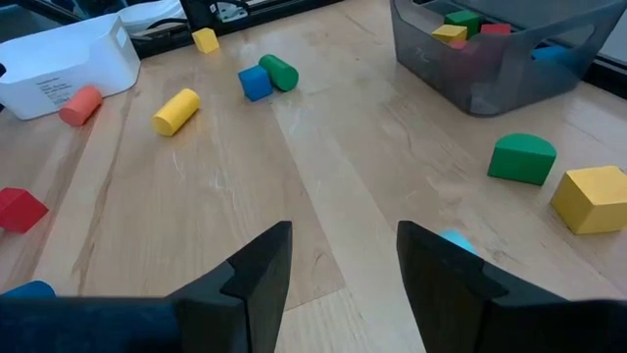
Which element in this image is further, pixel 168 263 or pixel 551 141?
pixel 551 141

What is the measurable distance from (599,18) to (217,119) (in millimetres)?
378

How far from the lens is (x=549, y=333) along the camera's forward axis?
45 millimetres

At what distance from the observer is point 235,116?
15.14 inches

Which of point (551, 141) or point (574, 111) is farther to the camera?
point (574, 111)

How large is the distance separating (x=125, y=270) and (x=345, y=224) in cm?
17.6

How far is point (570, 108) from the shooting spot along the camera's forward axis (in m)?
0.292

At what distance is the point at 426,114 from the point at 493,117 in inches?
2.40

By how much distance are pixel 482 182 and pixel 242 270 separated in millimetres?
233

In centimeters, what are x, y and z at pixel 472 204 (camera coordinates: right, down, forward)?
(11.8, 1.9, 23.6)

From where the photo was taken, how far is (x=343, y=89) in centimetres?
38.5

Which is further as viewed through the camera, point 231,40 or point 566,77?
point 231,40

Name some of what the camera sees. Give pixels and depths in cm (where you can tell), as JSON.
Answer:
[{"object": "yellow cube", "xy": [593, 199], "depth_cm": 18.7}, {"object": "cyan block", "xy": [453, 240]}, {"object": "green half-round", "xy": [522, 160], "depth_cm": 22.9}]

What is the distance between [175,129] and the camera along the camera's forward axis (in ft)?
1.213

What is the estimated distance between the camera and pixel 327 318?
0.194m

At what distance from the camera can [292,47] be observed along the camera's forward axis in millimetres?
507

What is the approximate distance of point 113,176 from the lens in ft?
1.108

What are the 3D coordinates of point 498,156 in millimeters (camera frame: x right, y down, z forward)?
(138, -17, 237)
